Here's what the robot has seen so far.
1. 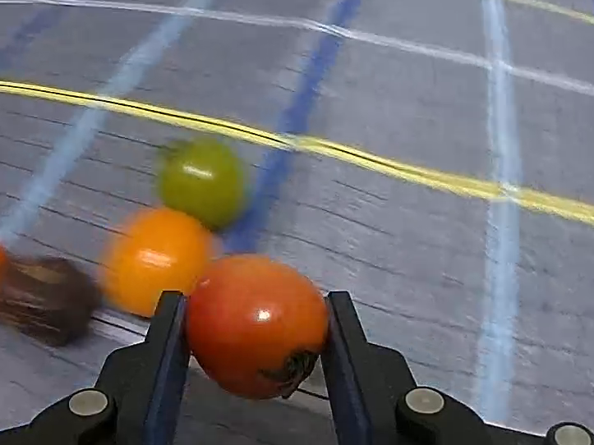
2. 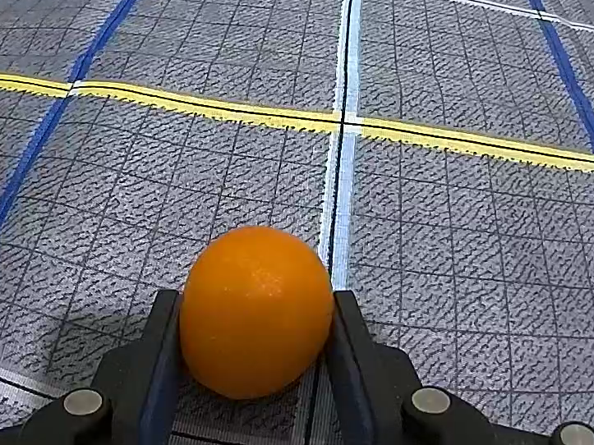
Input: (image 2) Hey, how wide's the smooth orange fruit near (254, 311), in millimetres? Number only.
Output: 32
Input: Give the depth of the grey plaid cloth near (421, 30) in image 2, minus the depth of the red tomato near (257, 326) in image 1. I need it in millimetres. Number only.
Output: 112
